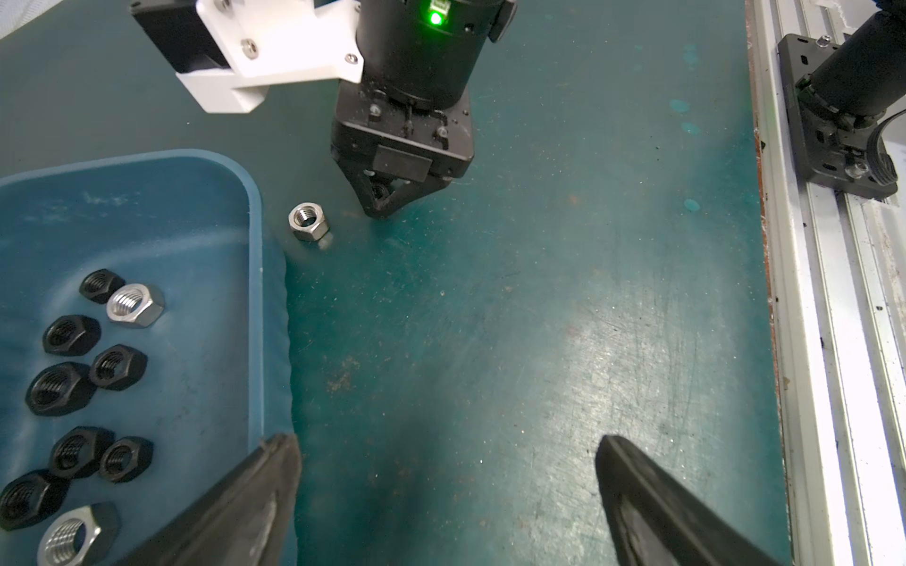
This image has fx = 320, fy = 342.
Prompt: How far is the shallow blue-grey plastic storage box at pixel (254, 234) laterally from where the fingertips are? (Unit: centimeters) Number only. Use signs: + is right.
Response: -9.4

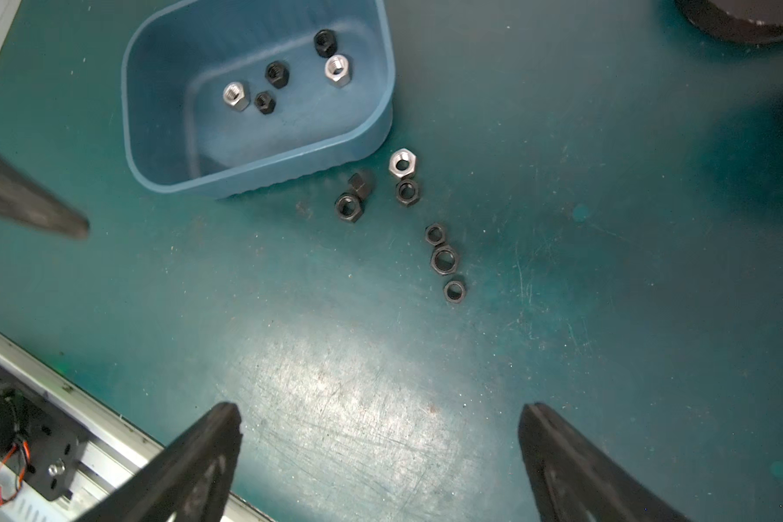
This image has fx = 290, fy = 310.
Prompt: How far is the blue-grey storage box at pixel (265, 168) laterally from where the fingertips are? (Unit: centimeters) Number only. Count right as positive.
Response: -9.4

